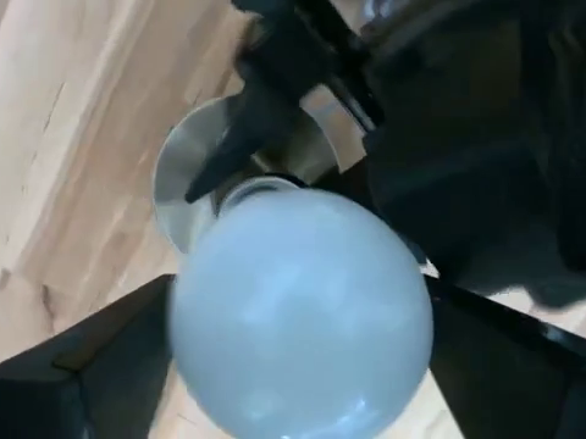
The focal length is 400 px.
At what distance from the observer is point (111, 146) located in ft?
0.60

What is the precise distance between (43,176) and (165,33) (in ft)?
0.29

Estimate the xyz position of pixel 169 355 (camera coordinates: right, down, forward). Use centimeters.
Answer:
(-3.0, 3.3, 9.2)

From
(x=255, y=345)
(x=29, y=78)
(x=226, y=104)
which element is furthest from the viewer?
(x=29, y=78)

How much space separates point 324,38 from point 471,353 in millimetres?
87

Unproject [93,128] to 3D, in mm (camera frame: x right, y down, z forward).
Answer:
(-95, -43, 180)

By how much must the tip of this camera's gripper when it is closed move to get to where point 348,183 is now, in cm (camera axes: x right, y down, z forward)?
(1.9, -3.2, 3.8)

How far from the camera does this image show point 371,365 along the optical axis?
0.08 meters

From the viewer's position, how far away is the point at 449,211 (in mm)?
90

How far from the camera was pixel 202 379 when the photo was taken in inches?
3.20

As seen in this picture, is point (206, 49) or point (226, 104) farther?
point (206, 49)

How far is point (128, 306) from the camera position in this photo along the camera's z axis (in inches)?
3.12

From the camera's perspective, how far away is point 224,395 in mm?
80

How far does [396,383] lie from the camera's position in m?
0.08

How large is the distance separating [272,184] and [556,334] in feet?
0.36

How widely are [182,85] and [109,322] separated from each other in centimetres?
14.3

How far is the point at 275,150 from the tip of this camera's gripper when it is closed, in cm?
7.8

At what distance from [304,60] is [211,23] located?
0.10 meters

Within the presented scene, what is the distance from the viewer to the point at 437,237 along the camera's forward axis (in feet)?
0.31

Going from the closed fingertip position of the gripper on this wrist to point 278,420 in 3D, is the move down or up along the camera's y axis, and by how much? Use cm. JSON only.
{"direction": "down", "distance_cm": 2.1}

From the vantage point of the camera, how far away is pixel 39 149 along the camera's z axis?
174 millimetres

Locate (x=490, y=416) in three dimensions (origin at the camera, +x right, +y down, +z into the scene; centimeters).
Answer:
(3.7, 3.7, 7.7)

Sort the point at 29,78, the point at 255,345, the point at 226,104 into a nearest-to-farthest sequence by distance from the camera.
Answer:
1. the point at 255,345
2. the point at 226,104
3. the point at 29,78

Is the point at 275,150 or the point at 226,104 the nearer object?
the point at 226,104

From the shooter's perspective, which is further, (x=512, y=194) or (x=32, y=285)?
(x=32, y=285)

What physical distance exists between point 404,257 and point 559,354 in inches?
1.24

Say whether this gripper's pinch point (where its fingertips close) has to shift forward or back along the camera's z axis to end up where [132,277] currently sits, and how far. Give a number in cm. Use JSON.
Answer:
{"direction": "forward", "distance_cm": 8.5}
